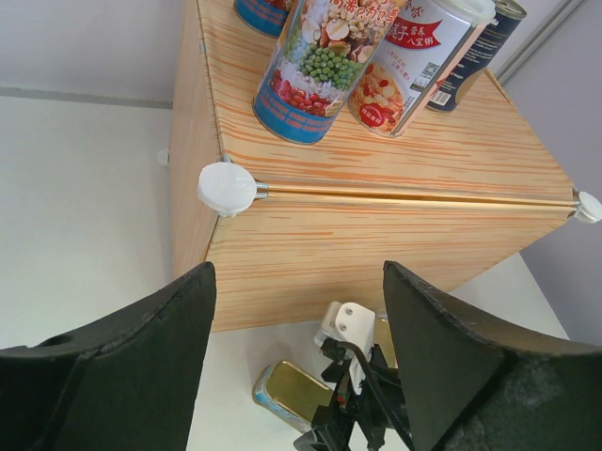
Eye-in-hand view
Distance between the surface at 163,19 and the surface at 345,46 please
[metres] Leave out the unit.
0.474

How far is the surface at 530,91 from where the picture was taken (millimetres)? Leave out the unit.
834

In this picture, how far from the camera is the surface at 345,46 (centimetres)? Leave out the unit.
22.1

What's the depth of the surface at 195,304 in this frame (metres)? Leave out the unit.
0.119

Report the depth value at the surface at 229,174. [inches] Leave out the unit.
8.9

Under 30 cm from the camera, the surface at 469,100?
Nope

